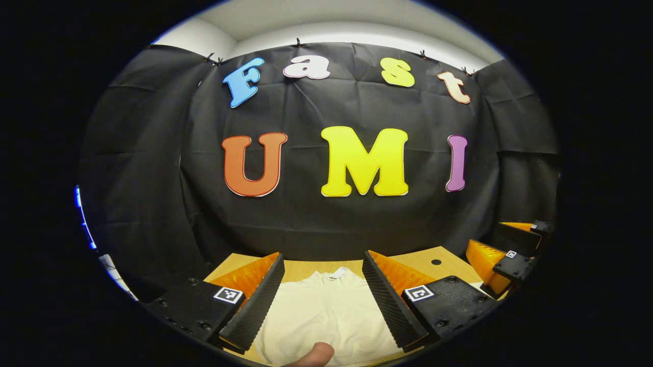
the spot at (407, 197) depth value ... 23.1in
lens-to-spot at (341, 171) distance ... 23.0in
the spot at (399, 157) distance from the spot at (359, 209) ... 10.8in
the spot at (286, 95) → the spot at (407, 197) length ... 27.4in
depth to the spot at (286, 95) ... 23.0in
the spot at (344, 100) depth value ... 22.5in
